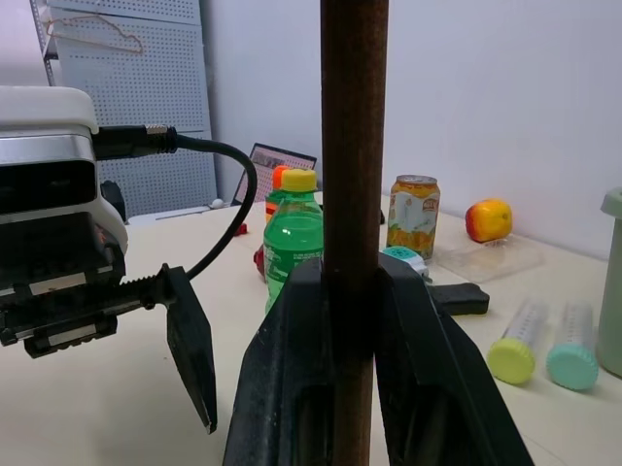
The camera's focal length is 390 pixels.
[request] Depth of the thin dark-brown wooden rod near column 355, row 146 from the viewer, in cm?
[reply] 7.3 cm.
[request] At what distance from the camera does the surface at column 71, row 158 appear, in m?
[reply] Somewhere near 0.123 m.
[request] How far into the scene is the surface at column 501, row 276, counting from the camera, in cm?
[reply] Approximately 48.8 cm.
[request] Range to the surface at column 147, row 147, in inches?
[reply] Around 6.0 in.
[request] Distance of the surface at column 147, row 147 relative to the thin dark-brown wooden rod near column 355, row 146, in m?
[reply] The distance is about 0.109 m.
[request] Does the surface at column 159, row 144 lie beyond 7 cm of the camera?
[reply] Yes.
